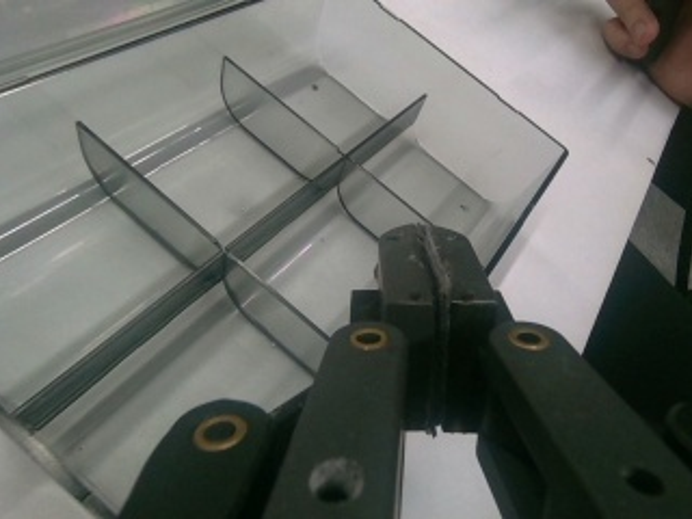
From where the picture was taken, the point at <602, 269> is about 218 mm away.
The range from the camera to the point at <517, 468> is 68 mm.
The z-distance from the camera to the point at <342, 260> is 174 mm.
Given the point at <104, 191> and the point at <334, 100>, the farther one from the lens is the point at <334, 100>.
The vector from the point at <174, 409> to the point at <29, 249> has a length of 65 mm.
